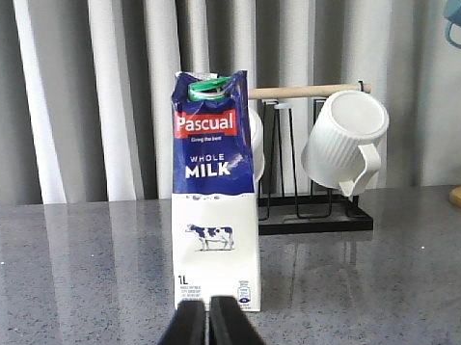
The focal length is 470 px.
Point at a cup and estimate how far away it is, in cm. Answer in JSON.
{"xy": [339, 156], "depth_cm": 54.4}
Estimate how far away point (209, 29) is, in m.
0.70
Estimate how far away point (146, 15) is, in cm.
69.7
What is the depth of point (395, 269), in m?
0.48
